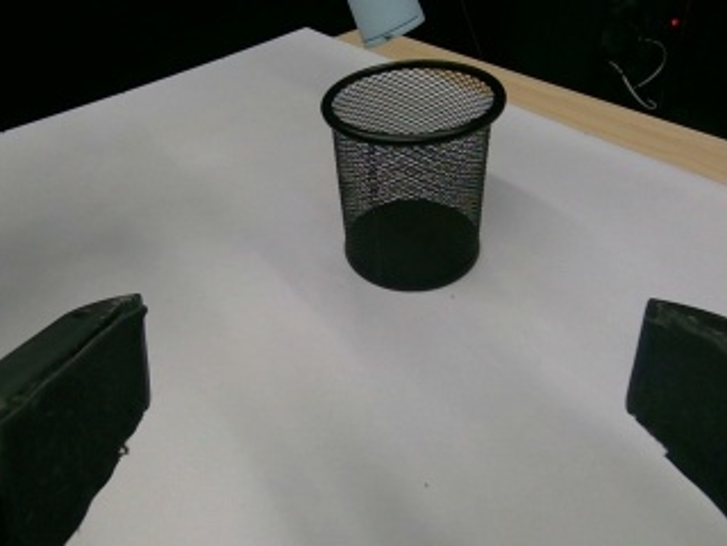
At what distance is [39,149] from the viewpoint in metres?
0.450

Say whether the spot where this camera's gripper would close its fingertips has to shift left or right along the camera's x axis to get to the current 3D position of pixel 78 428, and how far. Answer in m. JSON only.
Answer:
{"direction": "left", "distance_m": 0.043}

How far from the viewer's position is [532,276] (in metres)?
0.284

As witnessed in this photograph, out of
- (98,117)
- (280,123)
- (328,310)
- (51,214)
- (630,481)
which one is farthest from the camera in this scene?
(98,117)

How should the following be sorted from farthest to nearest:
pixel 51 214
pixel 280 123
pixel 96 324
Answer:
pixel 280 123
pixel 51 214
pixel 96 324

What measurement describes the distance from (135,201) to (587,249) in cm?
32.1

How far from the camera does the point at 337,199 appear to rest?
352 millimetres

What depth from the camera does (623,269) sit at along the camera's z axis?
28.2 centimetres

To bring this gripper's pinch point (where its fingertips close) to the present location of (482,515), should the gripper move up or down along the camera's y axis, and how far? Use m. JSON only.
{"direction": "down", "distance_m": 0.086}

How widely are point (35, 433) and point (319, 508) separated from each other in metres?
0.163

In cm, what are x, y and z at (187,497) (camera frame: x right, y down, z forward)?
(-7.6, 9.7, 20.8)

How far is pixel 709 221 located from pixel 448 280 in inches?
6.37

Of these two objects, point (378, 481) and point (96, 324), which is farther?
point (378, 481)

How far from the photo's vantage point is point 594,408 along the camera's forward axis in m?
0.224

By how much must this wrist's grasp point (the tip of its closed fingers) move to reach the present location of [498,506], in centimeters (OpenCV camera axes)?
(5.0, 8.3, 8.4)

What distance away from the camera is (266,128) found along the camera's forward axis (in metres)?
0.440

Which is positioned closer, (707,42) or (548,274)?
(548,274)

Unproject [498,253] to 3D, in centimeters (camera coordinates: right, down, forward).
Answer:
(8.0, -1.2, 30.0)

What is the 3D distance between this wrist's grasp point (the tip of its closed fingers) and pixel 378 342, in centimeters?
14.9

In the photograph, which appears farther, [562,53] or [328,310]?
[562,53]

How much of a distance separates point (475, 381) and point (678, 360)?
0.550 feet

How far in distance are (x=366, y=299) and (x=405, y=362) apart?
0.158ft

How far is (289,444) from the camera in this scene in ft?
0.726

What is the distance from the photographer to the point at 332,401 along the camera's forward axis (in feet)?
0.773

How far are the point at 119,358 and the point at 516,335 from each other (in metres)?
0.214

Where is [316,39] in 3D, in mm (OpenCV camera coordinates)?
(-56, -279, 587)

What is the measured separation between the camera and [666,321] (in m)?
0.077
